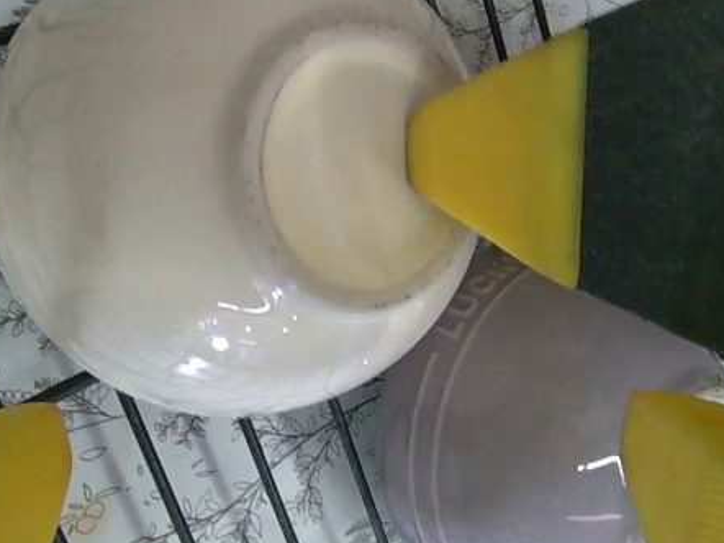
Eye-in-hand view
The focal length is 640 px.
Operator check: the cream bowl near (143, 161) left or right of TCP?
left
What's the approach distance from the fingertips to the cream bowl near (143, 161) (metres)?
0.02 metres
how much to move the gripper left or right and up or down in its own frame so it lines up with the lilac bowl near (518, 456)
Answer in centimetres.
right: 5 centimetres; down: 6 centimetres
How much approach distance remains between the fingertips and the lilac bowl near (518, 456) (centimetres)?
5 centimetres
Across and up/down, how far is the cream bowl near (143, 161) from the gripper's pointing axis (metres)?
left: 0.03 metres; up: 0.03 metres
